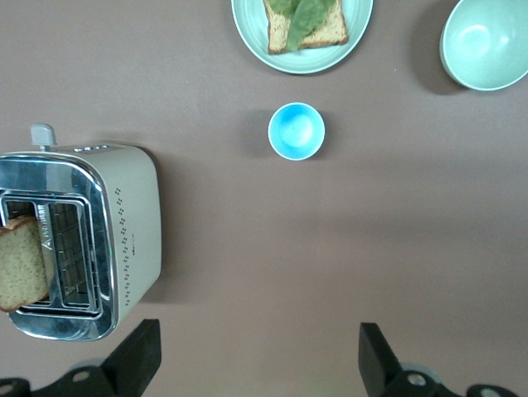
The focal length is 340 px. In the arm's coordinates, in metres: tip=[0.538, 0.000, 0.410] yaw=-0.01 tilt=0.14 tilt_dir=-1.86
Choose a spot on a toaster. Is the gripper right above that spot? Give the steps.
Toaster: pixel (91, 195)
Going straight down, the gripper lands at: (284, 194)
Gap right in the picture ≈ -0.220 m
Gap up in the picture ≈ 0.034 m
Picture right, in the arm's axes = (cos(yaw), sin(yaw)) = (cos(-0.01), sin(-0.01)) = (1.000, -0.010)
Picture up, in the arm's axes = (-sin(yaw), cos(yaw)) = (0.010, 1.000)
Move = gap right × picture right + gap up × picture up = -0.220 × (1.000, -0.010) + 0.034 × (0.010, 1.000) = (-0.220, 0.036) m
New position = tip + move = (0.538, 0.000) + (-0.220, 0.036) = (0.318, 0.036) m
Length of the move = √((-0.220)² + 0.036²) = 0.223 m
Lined up (within 0.02 m)? 0.223 ≥ 0.02, so no
